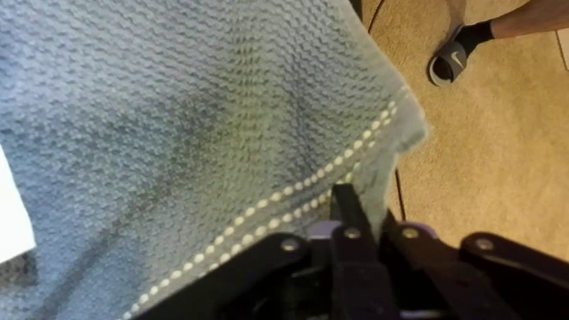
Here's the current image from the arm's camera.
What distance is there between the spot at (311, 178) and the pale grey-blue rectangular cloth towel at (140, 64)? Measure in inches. Roughly 3 in.
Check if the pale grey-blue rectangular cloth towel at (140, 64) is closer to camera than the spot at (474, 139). Yes
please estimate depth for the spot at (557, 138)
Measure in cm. 212 cm.
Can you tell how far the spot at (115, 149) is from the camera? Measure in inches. 7 in, roughly.
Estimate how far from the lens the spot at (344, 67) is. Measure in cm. 21 cm from the camera.
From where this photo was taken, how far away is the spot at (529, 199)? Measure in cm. Its depth is about 200 cm.
